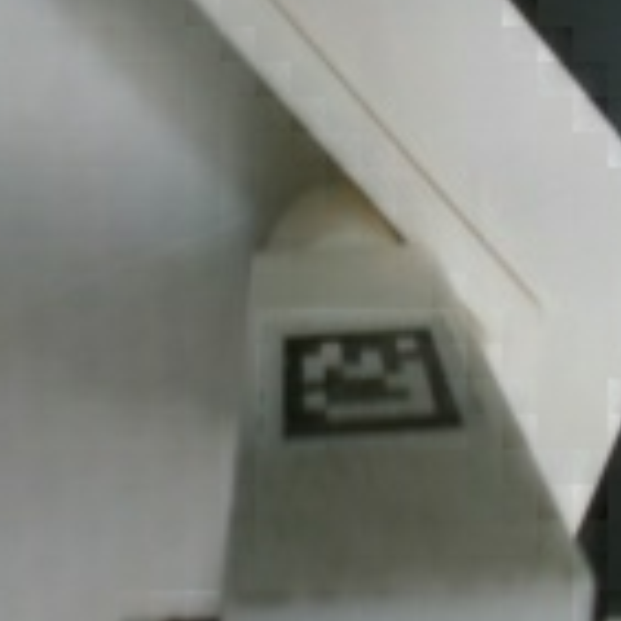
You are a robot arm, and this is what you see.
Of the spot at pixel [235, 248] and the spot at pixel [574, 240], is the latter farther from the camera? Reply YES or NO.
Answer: NO.
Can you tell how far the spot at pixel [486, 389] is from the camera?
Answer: 8.5 cm.
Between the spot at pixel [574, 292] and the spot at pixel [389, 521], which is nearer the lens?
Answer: The spot at pixel [389, 521].
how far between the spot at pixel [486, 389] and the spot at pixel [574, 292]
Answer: 4.4 cm.
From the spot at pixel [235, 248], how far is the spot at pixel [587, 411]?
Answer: 7.0 cm.
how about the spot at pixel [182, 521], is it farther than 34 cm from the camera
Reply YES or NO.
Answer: NO.
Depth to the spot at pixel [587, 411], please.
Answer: 12.4 cm.
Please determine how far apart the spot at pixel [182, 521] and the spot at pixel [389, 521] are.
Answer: 9.2 cm.
